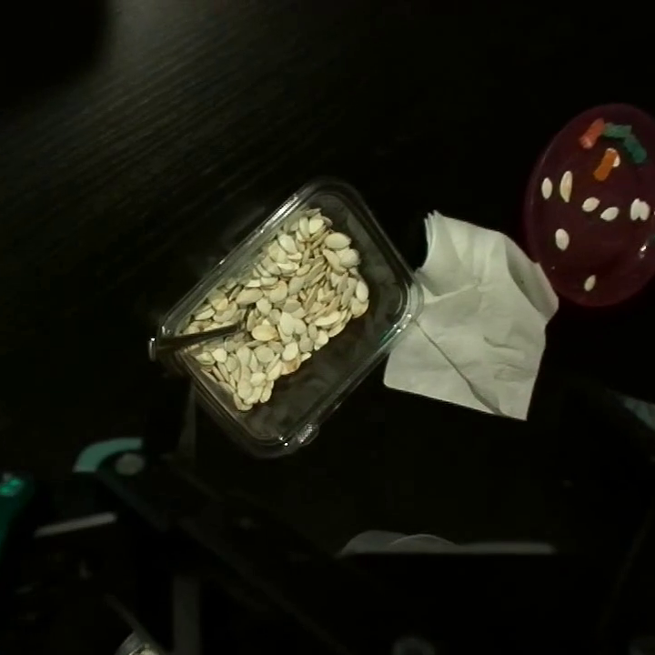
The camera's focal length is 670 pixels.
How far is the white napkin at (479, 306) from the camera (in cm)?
59.3
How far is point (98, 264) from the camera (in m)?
0.472
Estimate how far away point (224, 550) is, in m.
0.087
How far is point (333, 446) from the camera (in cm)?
56.8
